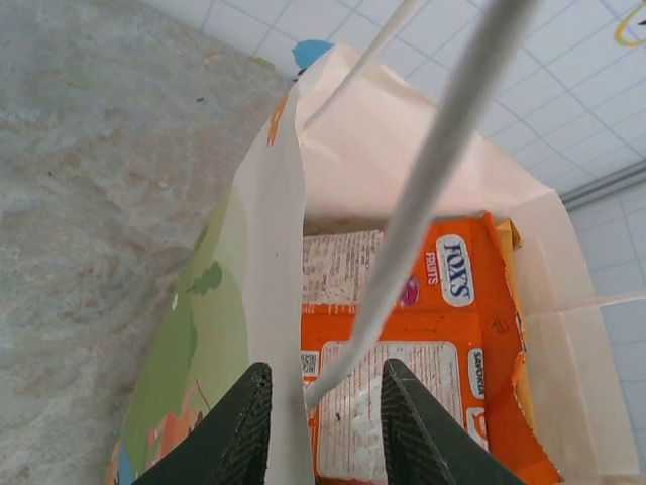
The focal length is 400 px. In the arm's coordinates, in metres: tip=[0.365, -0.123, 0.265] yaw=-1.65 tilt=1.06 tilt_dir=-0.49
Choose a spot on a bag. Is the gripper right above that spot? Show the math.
Bag: at (337, 176)
Going straight down, the gripper lands at: (120, 416)
Gap right in the image ≈ 0.049 m
Gap up in the image ≈ 0.113 m
Image right, in the arm's axes = (cos(yaw), sin(yaw)) = (cos(-1.65), sin(-1.65)) = (-0.079, -0.997)
Image up, in the arm's axes = (-sin(yaw), cos(yaw)) = (0.997, -0.079)
Move = gap right × image right + gap up × image up = 0.049 × (-0.079, -0.997) + 0.113 × (0.997, -0.079) = (0.109, -0.058) m
Goal = tip + move = (0.365, -0.123) + (0.109, -0.058) = (0.474, -0.181) m
Distance to move = √(0.109² + (-0.058)²) = 0.123 m
Lined up (within 0.02 m)? 0.123 ≥ 0.02, so no
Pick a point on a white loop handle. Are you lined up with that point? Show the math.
White loop handle: at (451, 133)
Going straight down, the gripper lands at: (120, 416)
Gap right in the image ≈ 0.064 m
Gap up in the image ≈ 0.104 m
Image right, in the arm's axes = (cos(yaw), sin(yaw)) = (cos(-1.65), sin(-1.65)) = (-0.079, -0.997)
Image up, in the arm's axes = (-sin(yaw), cos(yaw)) = (0.997, -0.079)
Move = gap right × image right + gap up × image up = 0.064 × (-0.079, -0.997) + 0.104 × (0.997, -0.079) = (0.099, -0.072) m
Goal = tip + move = (0.365, -0.123) + (0.099, -0.072) = (0.464, -0.195) m
Distance to move = √(0.099² + (-0.072)²) = 0.122 m
Lined up (within 0.02 m)? 0.122 ≥ 0.02, so no
